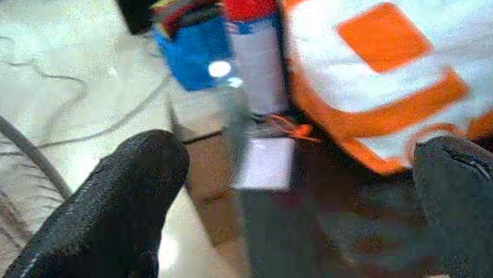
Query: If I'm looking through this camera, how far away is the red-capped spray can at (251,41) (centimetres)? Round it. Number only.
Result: 43
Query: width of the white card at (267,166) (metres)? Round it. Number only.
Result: 0.07
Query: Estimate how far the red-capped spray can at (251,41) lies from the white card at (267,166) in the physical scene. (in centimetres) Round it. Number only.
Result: 15
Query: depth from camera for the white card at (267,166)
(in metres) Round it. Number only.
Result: 0.44
